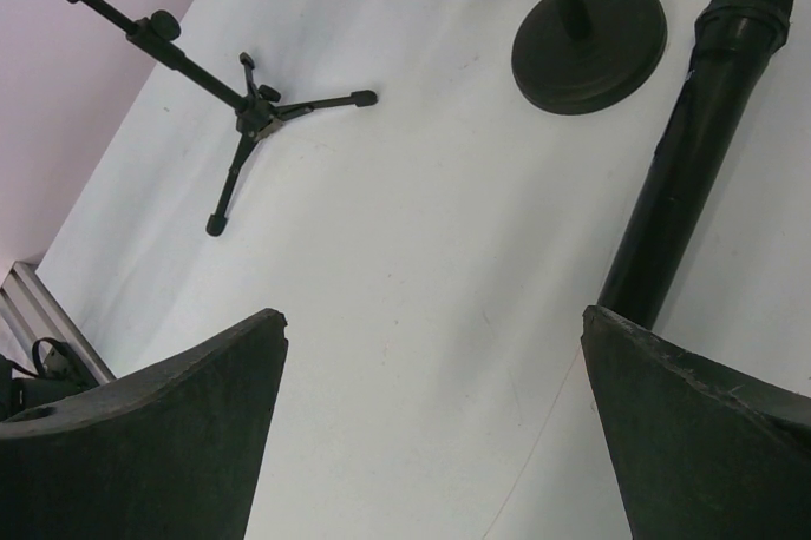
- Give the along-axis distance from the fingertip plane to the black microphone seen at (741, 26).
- About 198 mm.
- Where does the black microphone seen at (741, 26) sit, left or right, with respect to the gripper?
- Right.
